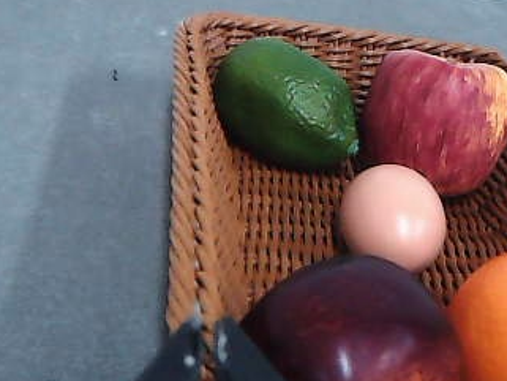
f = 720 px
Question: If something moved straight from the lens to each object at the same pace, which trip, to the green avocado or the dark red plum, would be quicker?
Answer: The dark red plum.

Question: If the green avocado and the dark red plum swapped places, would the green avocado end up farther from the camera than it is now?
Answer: No.

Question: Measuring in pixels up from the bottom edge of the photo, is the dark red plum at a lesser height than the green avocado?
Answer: Yes.

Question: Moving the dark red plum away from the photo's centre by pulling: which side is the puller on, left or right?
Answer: Right.

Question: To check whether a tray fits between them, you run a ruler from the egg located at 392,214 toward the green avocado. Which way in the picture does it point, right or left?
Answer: Left.

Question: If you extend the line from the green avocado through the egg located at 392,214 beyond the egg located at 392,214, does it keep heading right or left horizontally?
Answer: Right.

